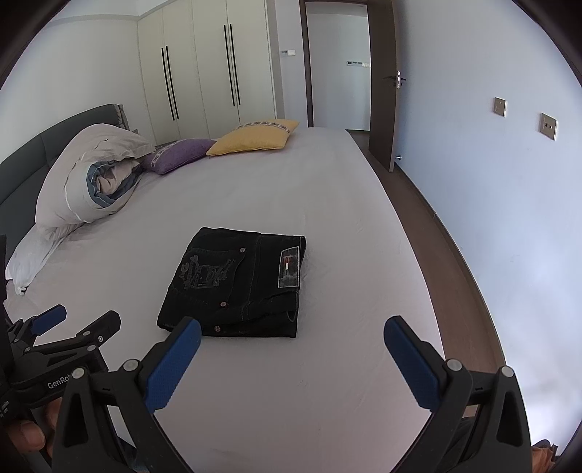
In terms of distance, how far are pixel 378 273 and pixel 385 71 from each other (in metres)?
2.74

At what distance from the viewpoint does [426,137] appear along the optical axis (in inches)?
59.12

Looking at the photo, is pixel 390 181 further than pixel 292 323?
Yes

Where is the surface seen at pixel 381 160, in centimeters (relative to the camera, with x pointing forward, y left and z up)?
(250.1, -112.1, 113.6)

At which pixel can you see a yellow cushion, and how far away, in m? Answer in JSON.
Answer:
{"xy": [255, 136], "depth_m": 1.025}

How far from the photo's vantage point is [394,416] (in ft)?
0.73

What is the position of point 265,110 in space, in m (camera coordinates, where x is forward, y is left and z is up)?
(2.475, 0.348, 1.825)

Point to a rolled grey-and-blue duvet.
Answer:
(91, 178)

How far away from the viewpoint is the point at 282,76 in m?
2.46

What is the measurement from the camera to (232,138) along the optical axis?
104.6cm

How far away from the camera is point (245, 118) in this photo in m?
2.54

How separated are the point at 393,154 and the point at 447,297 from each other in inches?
72.96

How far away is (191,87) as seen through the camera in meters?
2.12

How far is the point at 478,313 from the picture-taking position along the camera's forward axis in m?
0.92

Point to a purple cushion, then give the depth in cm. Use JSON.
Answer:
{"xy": [178, 151], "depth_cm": 102.5}

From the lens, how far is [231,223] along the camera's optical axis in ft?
1.91

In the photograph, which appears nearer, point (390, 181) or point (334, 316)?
point (334, 316)

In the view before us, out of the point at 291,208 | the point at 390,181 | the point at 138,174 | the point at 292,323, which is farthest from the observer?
the point at 390,181

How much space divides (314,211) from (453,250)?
4.124ft

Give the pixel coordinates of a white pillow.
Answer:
(33,255)

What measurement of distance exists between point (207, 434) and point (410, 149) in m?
2.44
